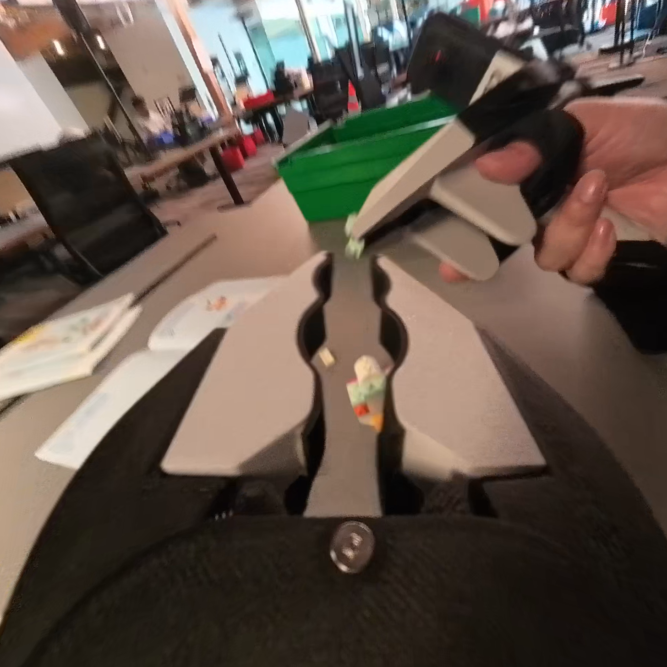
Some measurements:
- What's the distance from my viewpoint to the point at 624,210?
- 7 inches
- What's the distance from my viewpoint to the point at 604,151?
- 6 inches
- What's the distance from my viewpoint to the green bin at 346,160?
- 18 inches
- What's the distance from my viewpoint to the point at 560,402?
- 3 inches
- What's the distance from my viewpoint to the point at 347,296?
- 14 inches
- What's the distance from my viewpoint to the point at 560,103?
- 6 inches
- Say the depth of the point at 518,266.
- 12 inches
